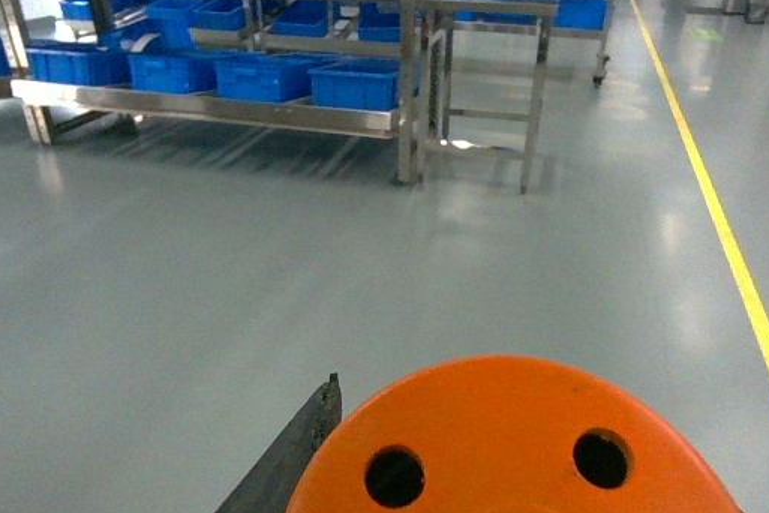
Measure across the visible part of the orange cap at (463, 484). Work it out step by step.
True size ≈ 5.3 cm
Edges: (299, 484), (723, 484)
Size in the image = 723 - 299 = 424 px
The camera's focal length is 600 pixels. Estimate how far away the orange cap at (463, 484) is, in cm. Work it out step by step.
Distance = focal length · true size / size in the image = 600 · 5.3 / 424 = 7.5 cm
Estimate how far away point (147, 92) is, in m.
2.712
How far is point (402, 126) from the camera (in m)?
2.601
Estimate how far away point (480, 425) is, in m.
0.073
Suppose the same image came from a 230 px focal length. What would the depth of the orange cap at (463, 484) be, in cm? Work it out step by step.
Distance = focal length · true size / size in the image = 230 · 5.3 / 424 = 2.9 cm
